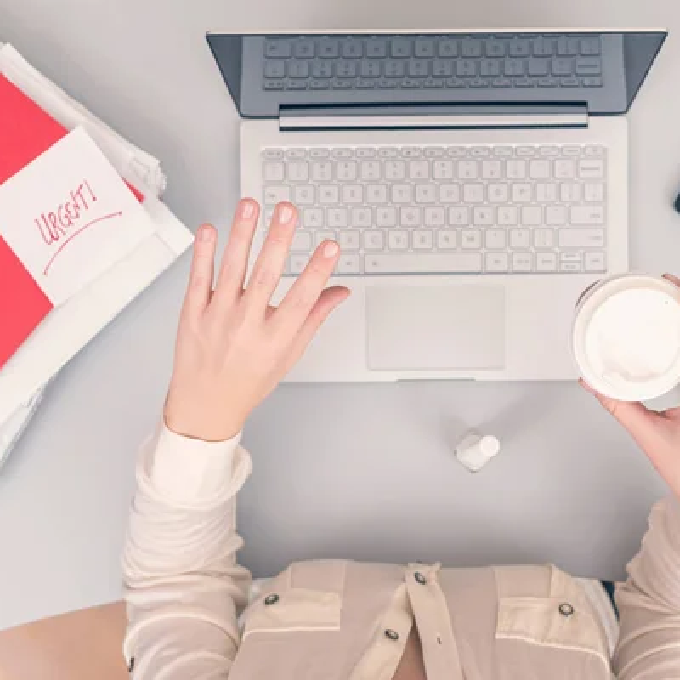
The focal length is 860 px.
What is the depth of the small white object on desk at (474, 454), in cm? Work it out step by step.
Edge pixels: (463, 466), (494, 435)
Real size ≈ 4.4 cm
Apparent size = √((494 - 463)² + (466 - 435)²) = 44 px
Depth = focal length · real size / apparent size = 860 · 4.4 / 44 = 86.0 cm
